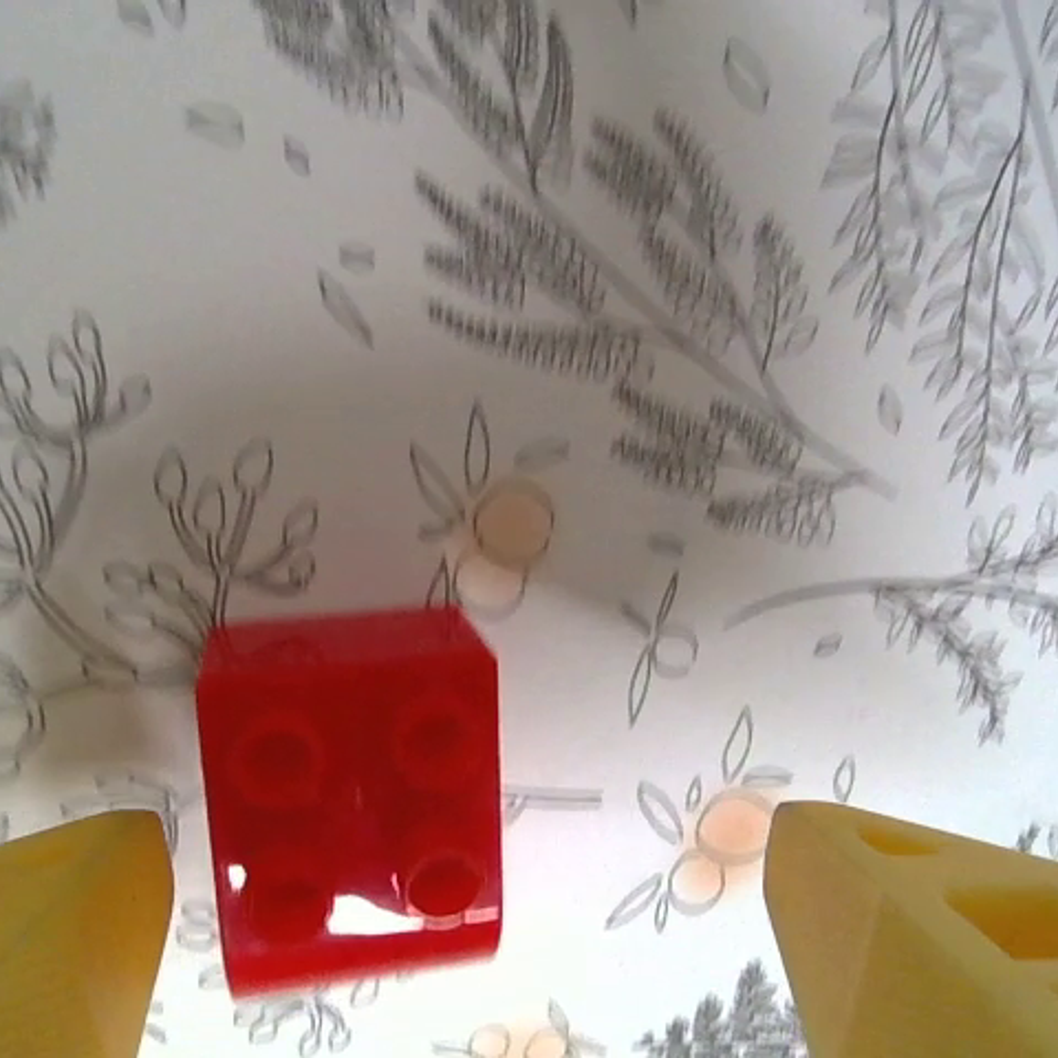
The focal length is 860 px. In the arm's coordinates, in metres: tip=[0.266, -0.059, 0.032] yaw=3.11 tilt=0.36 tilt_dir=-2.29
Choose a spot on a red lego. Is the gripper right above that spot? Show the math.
Red lego: at (349, 726)
Spot straight below the gripper: (464, 834)
Error right in the picture ≈ -0.011 m
Error up in the picture ≈ 0.015 m
Picture right, in the arm's axes = (cos(yaw), sin(yaw)) = (cos(3.11), sin(3.11)) = (-1.000, 0.032)
Picture up, in the arm's axes = (-sin(yaw), cos(yaw)) = (-0.032, -1.000)
Move = error right * picture right + error up * picture up = -0.011 * (-1.000, 0.032) + 0.015 * (-0.032, -1.000) = (0.011, -0.015) m
New position = tip + move = (0.266, -0.059) + (0.011, -0.015) = (0.277, -0.074) m
Length of the move = sqrt(0.011^2 + (-0.015)^2) = 0.019 m
Lined up (within 0.02 m)? 0.019 < 0.02, so yes
